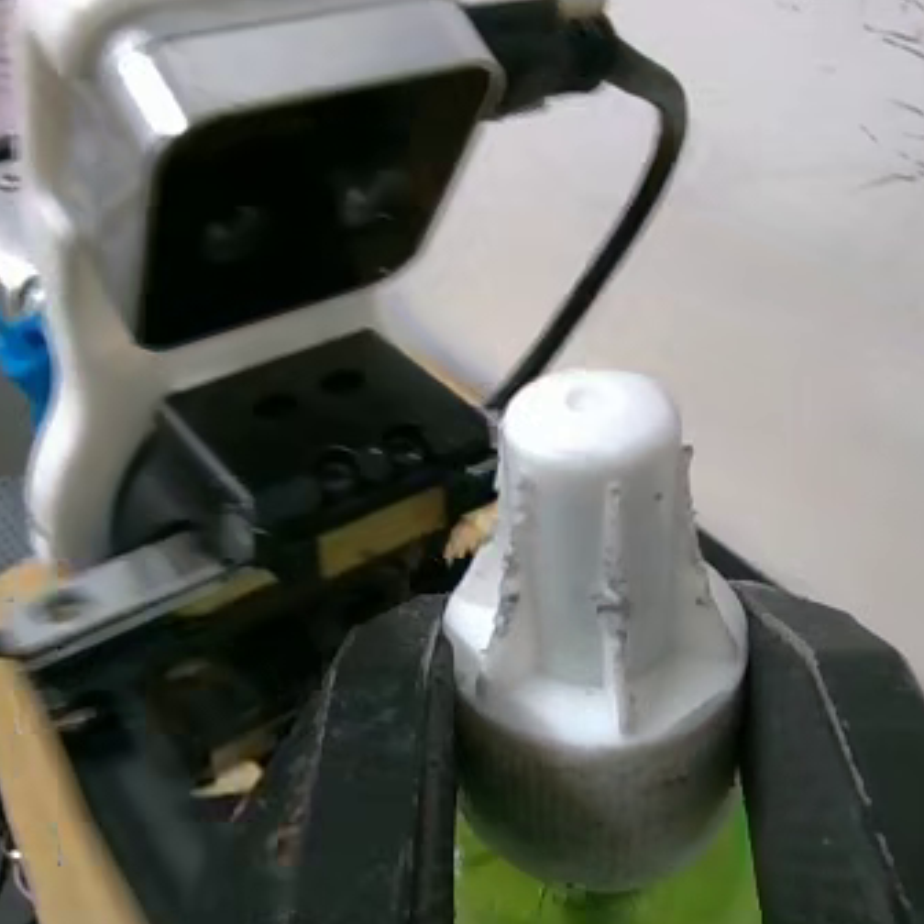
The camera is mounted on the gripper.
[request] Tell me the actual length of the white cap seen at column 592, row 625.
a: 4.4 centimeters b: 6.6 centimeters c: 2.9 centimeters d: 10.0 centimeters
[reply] a
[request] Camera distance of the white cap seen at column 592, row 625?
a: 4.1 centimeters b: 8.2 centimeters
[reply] b
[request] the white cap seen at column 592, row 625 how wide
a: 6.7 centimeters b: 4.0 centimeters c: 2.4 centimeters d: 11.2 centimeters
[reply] c
